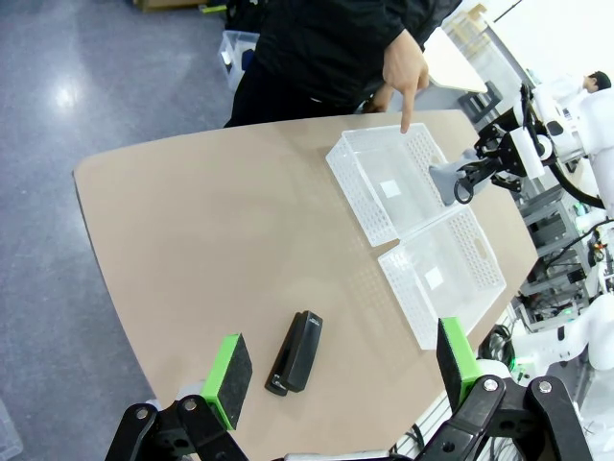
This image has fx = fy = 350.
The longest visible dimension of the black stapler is 12.0 cm.
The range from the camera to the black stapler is 40.6 cm.
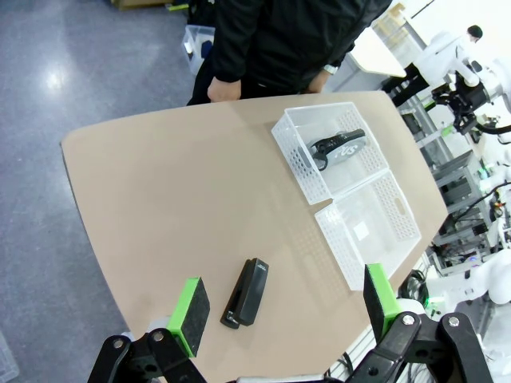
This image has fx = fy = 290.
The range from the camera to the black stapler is 40.6 cm.
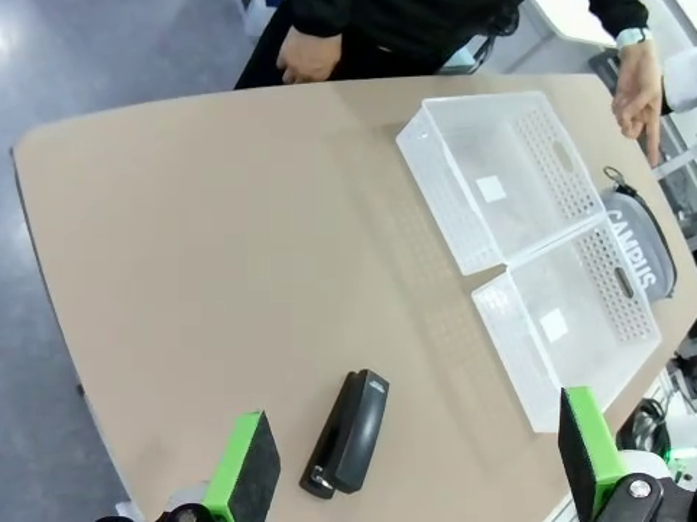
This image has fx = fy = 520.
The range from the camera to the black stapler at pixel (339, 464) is 40.0 cm.
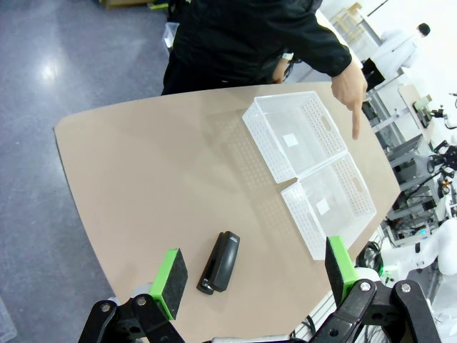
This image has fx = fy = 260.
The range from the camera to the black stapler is 40.7 cm.
